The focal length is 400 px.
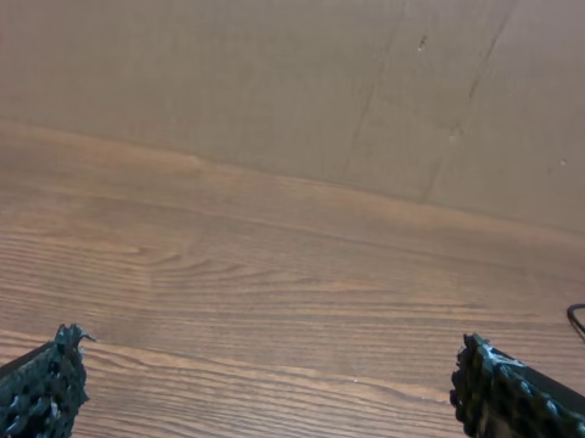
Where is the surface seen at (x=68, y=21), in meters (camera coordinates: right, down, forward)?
(-0.295, -0.261, 0.505)

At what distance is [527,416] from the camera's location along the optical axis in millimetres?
73

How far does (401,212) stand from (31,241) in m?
0.482

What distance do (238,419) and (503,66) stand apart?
0.576 metres

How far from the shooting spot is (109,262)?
1.169 ft

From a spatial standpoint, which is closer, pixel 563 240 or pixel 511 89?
pixel 511 89

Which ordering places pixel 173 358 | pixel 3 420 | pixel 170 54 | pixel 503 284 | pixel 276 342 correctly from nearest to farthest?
pixel 3 420 → pixel 173 358 → pixel 276 342 → pixel 503 284 → pixel 170 54

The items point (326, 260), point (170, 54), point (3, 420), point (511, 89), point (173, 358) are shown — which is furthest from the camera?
point (511, 89)

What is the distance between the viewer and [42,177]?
452 millimetres

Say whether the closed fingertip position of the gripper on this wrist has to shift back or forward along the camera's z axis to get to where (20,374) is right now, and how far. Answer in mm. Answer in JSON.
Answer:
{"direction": "back", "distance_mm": 25}

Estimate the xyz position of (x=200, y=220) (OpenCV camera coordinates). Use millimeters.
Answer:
(-107, 2, 455)

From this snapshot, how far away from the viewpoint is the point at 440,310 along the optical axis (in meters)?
0.418

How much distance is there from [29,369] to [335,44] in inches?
21.71

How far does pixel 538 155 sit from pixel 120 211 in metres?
0.623

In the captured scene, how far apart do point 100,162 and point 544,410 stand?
55.0cm

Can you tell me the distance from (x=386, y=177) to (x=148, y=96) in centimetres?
38.3

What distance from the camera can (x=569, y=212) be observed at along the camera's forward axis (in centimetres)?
69.4

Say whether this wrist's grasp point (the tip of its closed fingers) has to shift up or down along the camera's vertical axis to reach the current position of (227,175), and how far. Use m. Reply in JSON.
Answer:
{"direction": "up", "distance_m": 0.097}

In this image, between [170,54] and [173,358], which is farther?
[170,54]

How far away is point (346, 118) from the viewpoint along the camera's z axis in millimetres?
593

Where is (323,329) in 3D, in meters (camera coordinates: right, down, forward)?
(0.027, 0.098, 0.352)

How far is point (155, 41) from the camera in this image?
52.5 cm

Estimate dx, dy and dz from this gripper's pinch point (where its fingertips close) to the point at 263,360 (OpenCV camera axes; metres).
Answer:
(-0.017, 0.076, 0.209)

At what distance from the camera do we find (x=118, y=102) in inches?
22.00

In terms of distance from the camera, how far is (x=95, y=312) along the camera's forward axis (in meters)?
0.304

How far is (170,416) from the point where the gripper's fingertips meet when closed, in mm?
193

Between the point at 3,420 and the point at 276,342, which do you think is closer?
the point at 3,420
